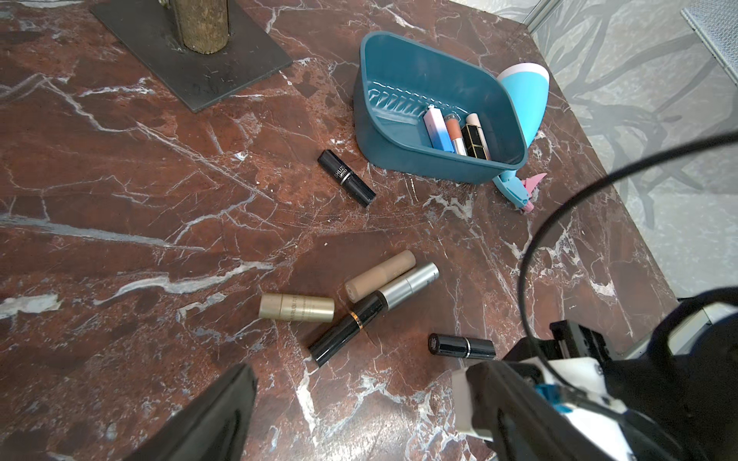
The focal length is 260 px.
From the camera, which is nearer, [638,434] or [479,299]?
[638,434]

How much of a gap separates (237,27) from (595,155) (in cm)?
73.4

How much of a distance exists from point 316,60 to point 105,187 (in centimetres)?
27.8

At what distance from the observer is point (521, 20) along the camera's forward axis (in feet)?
2.333

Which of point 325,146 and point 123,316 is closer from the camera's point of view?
point 123,316

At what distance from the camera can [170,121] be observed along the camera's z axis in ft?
0.839

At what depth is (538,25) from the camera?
2.355 feet

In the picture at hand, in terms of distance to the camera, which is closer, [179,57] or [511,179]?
[179,57]

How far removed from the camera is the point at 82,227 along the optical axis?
0.203m

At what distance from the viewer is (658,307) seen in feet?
1.546

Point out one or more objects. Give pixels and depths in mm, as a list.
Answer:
- marble table [140, 191]: 226 mm
- storage box [399, 164]: 315 mm
- lettered black lipstick [346, 178]: 292 mm
- short black lipstick [462, 345]: 272 mm
- blue spray bottle [526, 100]: 399 mm
- silver-and-black tube [373, 312]: 249 mm

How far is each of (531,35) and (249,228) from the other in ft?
3.001

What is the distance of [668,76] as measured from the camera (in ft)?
1.742

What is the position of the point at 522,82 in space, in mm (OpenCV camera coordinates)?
(243, -216, 404)

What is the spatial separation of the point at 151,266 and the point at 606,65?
93.2cm

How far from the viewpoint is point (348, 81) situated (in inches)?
14.48

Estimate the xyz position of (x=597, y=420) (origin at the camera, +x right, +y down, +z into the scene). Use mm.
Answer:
(129, 101, 144)

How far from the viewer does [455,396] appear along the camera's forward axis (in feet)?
0.490
